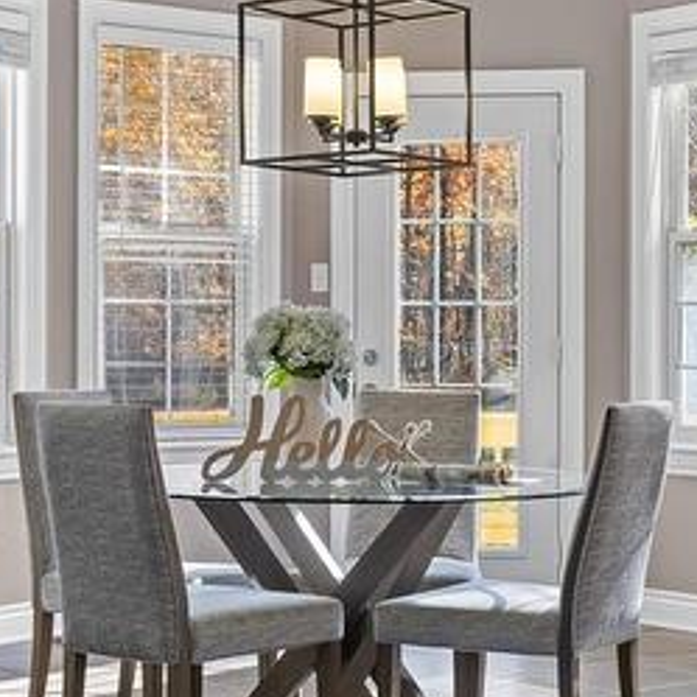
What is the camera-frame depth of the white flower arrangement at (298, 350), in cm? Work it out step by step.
Edge pixels: (244, 352), (354, 352)
Real size across the line of sight ≈ 30.7 cm
Size in pixels = 354 − 244 = 110 px
Focal length ≈ 1690 px
Distance = focal length × real size / size in pixels = 1690 × 30.7 / 110 = 471.7 cm
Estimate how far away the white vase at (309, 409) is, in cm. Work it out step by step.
Edge pixels: (307, 378), (307, 442)
Real size across the line of sight ≈ 17.8 cm
Size in pixels = 442 − 378 = 64 px
Distance = focal length × real size / size in pixels = 1690 × 17.8 / 64 = 470.0 cm
